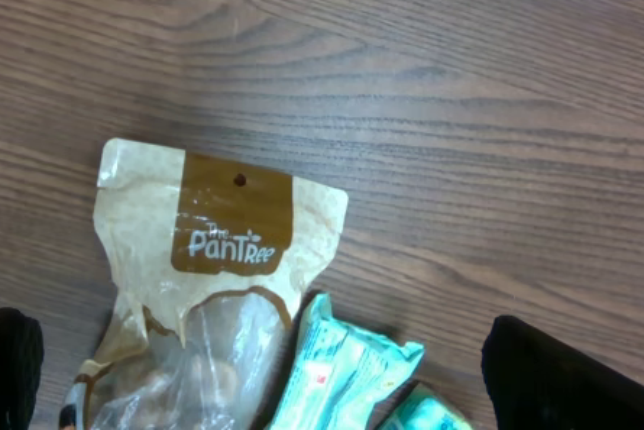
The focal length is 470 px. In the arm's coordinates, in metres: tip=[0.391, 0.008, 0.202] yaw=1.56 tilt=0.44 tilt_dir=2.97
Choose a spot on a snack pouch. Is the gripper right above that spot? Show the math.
Snack pouch: pixel (219, 228)
Spot straight below the gripper: (234, 227)
Gap right in the image ~ -0.008 m
Gap up in the image ~ 0.000 m
Image right, in the arm's axes = (cos(yaw), sin(yaw)) = (cos(1.56), sin(1.56)) = (0.011, 1.000)
Image up, in the arm's axes = (-sin(yaw), cos(yaw)) = (-1.000, 0.011)
Move = gap right * image right + gap up * image up = -0.008 * (0.011, 1.000) + 0.000 * (-1.000, 0.011) = (0.000, -0.008) m
Goal = tip + move = (0.391, 0.008) + (0.000, -0.008) = (0.391, 0.000) m
Distance to move = sqrt(0.000**2 + (-0.008)**2) = 0.008 m
Lined up (within 0.02 m)? 0.008 < 0.02, so yes
